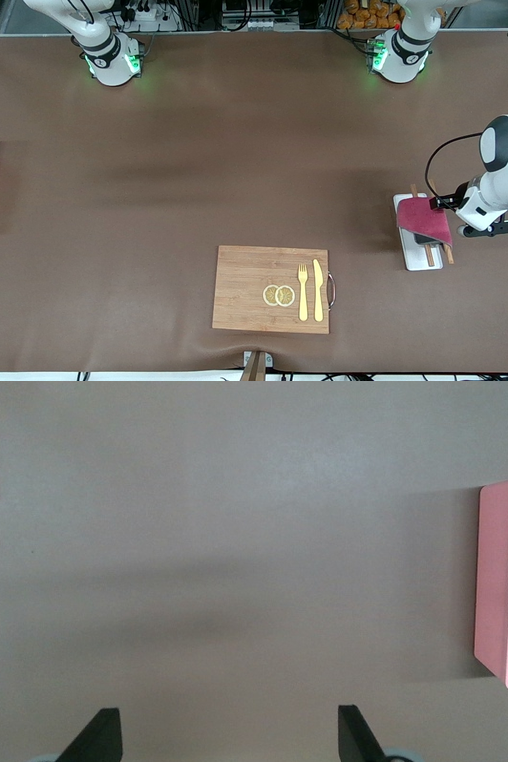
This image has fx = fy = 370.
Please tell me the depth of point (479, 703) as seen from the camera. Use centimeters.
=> 66.6 cm
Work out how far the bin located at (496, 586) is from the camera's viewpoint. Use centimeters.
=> 56.7 cm
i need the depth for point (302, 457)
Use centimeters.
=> 59.9 cm
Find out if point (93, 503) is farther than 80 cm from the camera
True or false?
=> false
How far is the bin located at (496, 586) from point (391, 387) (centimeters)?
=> 35.3 cm
